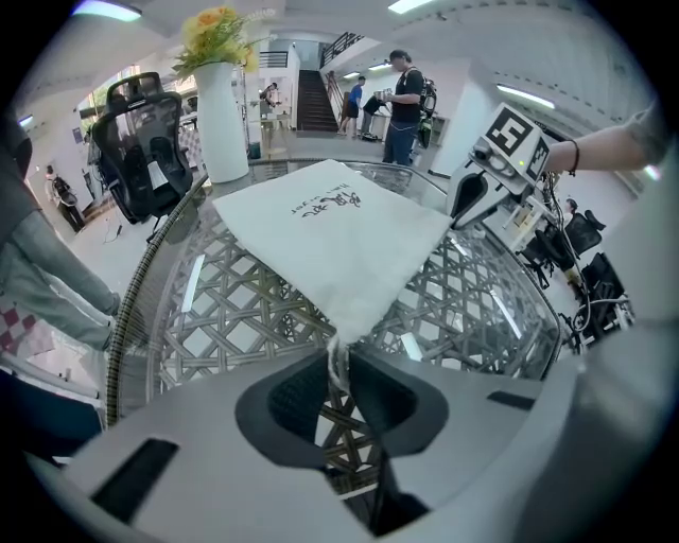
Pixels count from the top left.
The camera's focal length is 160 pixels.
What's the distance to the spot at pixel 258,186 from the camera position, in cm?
24.1
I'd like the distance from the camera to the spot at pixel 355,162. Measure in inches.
16.8
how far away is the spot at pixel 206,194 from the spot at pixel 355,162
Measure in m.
0.403
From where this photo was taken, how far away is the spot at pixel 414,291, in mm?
161
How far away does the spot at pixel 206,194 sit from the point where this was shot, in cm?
24.1
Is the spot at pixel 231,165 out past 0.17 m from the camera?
yes
